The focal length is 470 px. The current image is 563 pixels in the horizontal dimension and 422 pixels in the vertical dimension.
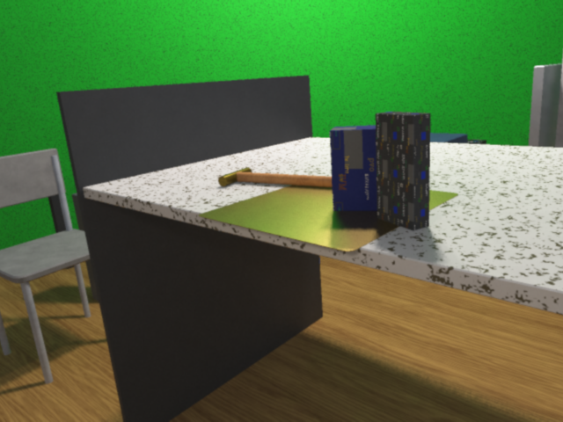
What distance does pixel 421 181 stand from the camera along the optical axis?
2.371 feet

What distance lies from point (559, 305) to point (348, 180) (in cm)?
42.1

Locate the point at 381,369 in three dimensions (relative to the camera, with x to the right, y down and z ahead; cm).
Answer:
(38.1, 60.6, 176.9)

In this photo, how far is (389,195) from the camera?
2.533 feet

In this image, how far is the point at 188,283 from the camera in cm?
158.3

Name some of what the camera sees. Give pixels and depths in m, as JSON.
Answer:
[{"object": "hammer", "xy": [274, 178], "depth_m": 1.122}, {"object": "box", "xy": [354, 168], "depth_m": 0.845}]

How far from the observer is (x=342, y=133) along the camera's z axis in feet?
2.731

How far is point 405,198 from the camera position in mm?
738

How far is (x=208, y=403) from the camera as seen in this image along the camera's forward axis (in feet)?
5.488

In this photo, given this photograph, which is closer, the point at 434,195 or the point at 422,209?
the point at 422,209

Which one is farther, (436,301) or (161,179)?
(436,301)

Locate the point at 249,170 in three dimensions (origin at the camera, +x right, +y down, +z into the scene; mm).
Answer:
(-84, -105, 1223)

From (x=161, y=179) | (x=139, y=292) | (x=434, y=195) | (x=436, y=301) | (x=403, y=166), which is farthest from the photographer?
(x=436, y=301)

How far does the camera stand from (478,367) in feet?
5.667

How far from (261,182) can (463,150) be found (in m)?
0.658

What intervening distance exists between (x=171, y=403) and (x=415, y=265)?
4.121 ft

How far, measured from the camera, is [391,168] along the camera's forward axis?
75.3 centimetres

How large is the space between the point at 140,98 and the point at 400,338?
1.395m
